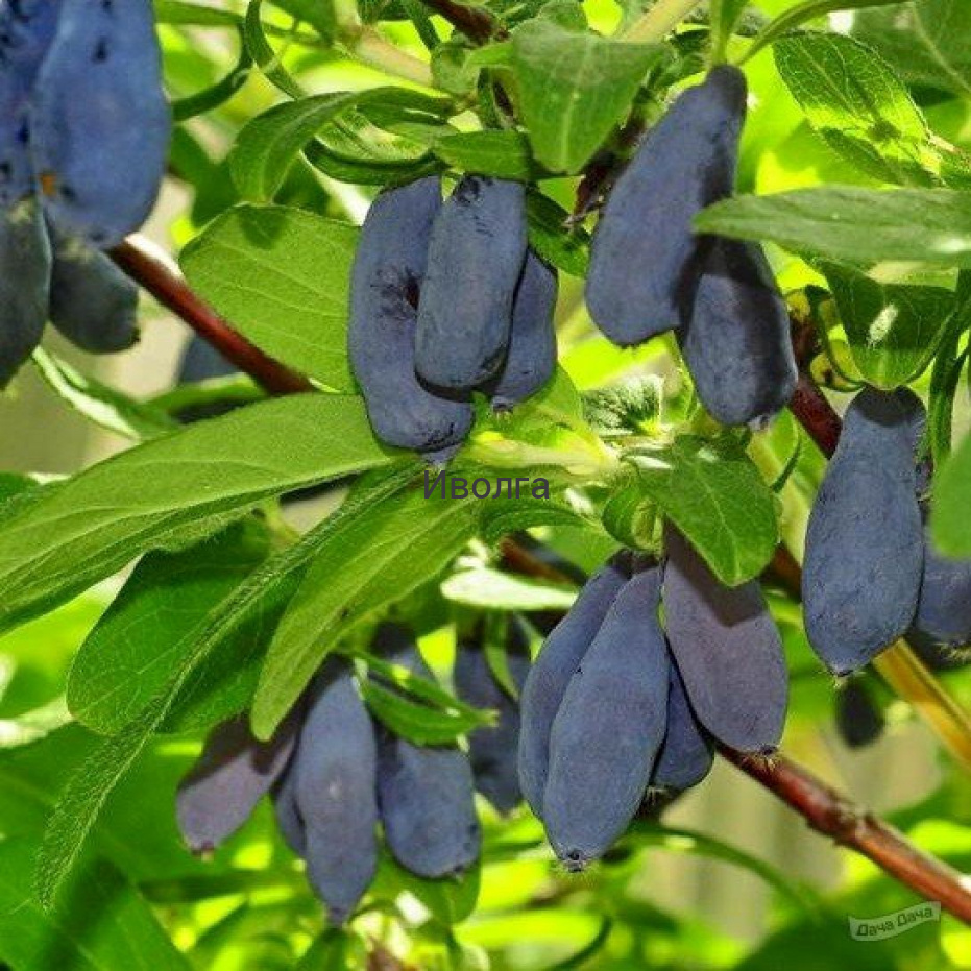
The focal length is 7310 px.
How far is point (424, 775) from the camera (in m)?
0.717
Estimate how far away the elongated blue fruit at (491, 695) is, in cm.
74.9
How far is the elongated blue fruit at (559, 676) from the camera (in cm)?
66.1
